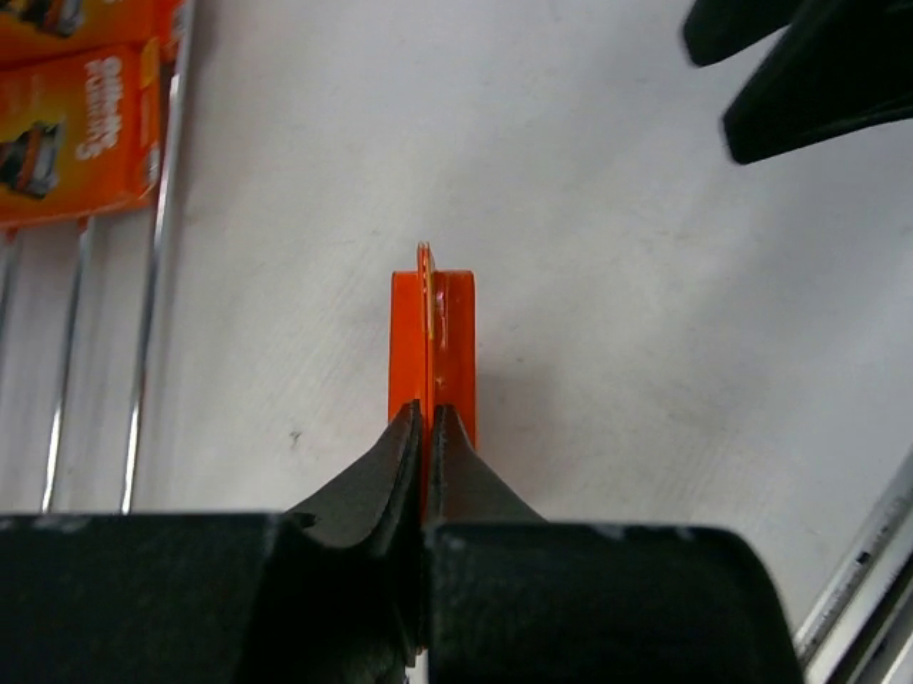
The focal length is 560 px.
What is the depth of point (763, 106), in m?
0.122
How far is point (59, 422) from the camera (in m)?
0.380
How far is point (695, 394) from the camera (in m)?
0.305
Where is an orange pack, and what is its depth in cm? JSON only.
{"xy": [80, 117], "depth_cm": 34.5}
